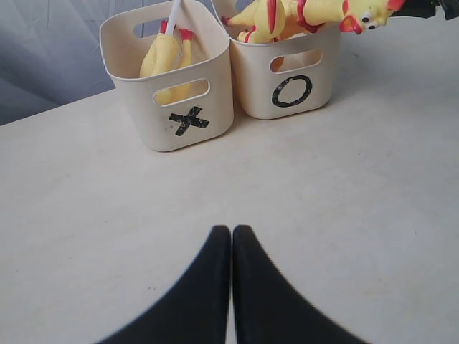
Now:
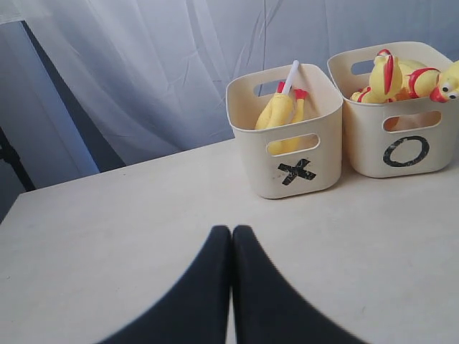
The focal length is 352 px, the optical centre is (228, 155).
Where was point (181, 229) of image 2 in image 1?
[66, 198]
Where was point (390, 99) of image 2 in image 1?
[275, 39]
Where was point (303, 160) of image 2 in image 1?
[194, 108]
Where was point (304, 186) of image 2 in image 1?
[198, 135]
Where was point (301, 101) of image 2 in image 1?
[188, 42]
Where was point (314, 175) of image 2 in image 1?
[207, 122]
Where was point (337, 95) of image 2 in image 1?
[223, 35]
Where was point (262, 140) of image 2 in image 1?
[148, 89]
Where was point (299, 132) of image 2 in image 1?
[187, 78]
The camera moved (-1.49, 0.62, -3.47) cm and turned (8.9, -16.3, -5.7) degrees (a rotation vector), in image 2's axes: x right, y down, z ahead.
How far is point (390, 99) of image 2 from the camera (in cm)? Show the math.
In image 1: (275, 39)
Lens distortion: small
With the camera's turn undone = (275, 39) rotated by (-8.9, 16.3, 5.7) degrees = (390, 101)
Shift in y = 101 − 99 = 2 px, too small to triangulate
Estimated depth ≈ 50.1 cm
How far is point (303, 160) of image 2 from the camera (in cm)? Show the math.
In image 1: (194, 108)
Lens distortion: small
With the camera's turn undone = (194, 108) rotated by (-8.9, 16.3, 5.7) degrees = (297, 165)
Shift in x = 297 − 303 = -6 px, too small to triangulate
Estimated depth ≈ 54.5 cm
